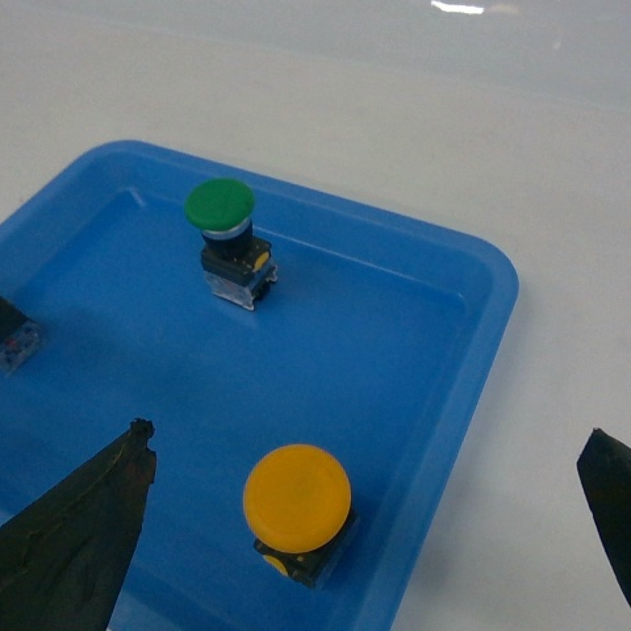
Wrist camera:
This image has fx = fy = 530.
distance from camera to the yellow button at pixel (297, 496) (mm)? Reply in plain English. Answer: The camera's distance to the yellow button at pixel (297, 496) comes out to 190 millimetres.
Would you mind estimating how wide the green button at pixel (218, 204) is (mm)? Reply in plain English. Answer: To fit around the green button at pixel (218, 204), the fingers should spread 38 millimetres.
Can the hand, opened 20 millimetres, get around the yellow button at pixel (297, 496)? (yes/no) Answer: no
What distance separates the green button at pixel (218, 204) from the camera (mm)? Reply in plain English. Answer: In this image, the depth of the green button at pixel (218, 204) is roughly 282 millimetres.
